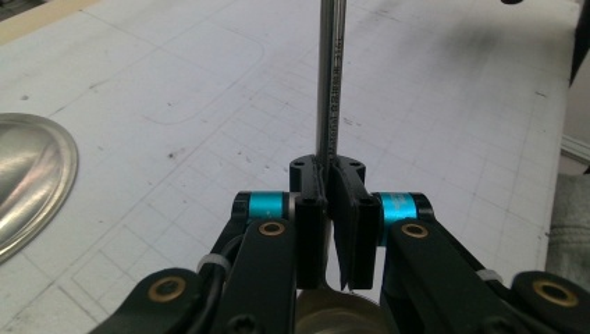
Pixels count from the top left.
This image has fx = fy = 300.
Input: I want to know how far pixel (3, 192) is from the camera.
Output: 19.9 cm
Input: Please report the distance between the lens and pixel (134, 135).
Output: 24.3 cm
Input: What's the range from the camera to pixel (99, 219)?
Output: 20.0 cm
Input: Estimate the camera's range to pixel (461, 141).
Output: 25.3 cm
Input: Give the depth of pixel (523, 241) relative to the camera.
Output: 20.2 cm
Input: How far is pixel (523, 241) to pixel (3, 192)?
Output: 34.9 cm
Input: In this picture, how far from the camera is pixel (50, 191)?
Output: 20.6 cm
Input: From where this photo was taken, how far away is pixel (397, 153)?
Output: 24.2 cm
